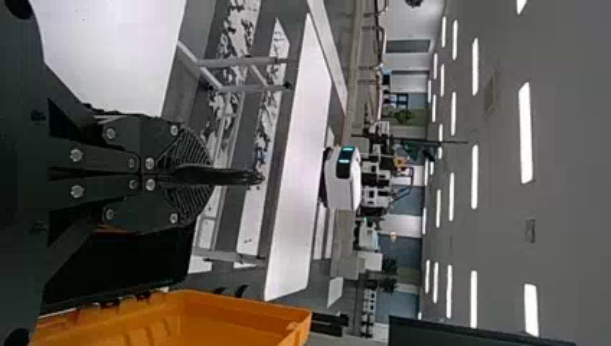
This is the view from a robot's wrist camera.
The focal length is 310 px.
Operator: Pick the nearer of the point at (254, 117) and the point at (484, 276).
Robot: The point at (254, 117)
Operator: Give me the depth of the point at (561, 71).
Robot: Around 318cm
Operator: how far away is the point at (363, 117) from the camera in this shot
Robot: Around 817cm
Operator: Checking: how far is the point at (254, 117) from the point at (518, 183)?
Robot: Around 353cm
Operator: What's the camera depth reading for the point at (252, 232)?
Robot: Around 269cm
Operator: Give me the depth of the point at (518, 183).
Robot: Around 403cm
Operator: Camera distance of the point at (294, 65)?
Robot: Around 339cm
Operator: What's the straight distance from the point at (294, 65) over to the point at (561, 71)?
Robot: Around 275cm
